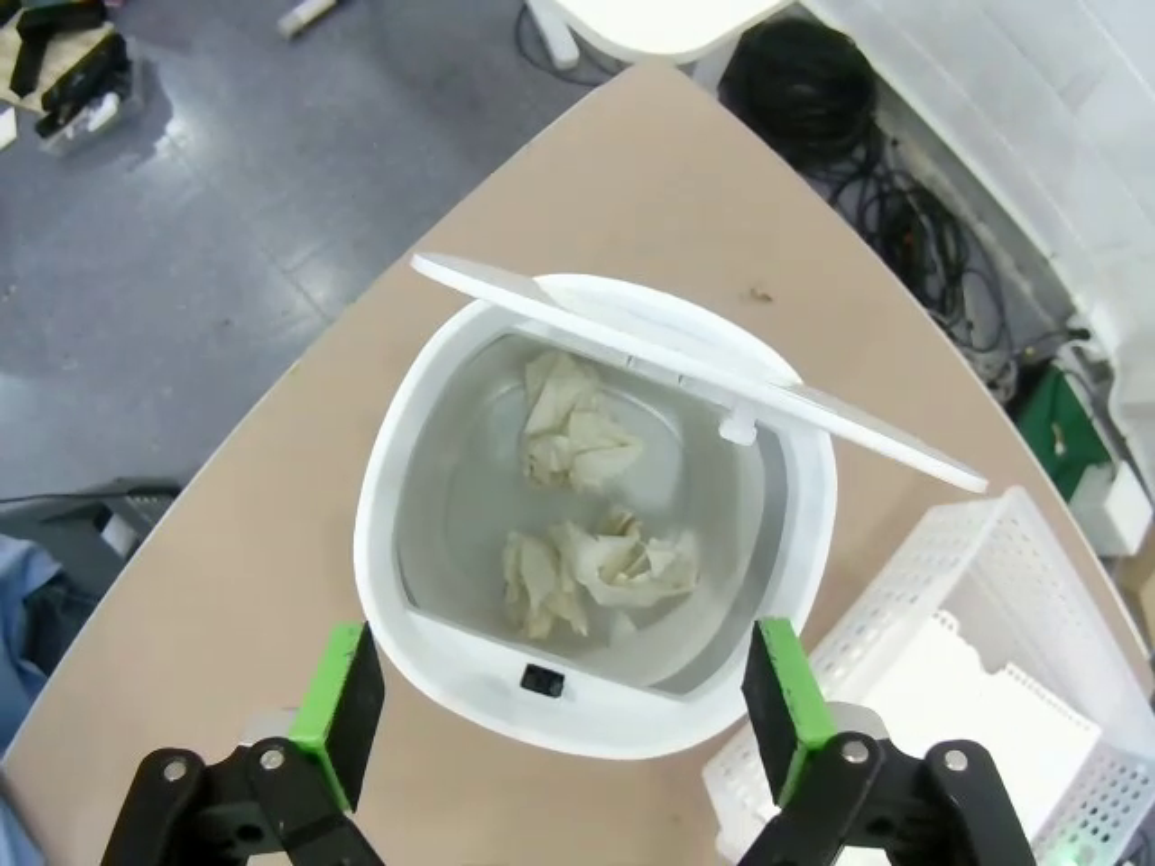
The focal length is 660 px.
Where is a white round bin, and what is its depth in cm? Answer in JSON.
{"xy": [735, 464], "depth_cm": 27.2}
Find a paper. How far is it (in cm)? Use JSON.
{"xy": [574, 446], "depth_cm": 29.3}
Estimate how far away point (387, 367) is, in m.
0.309
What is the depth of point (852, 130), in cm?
123.1
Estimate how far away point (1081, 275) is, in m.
1.146
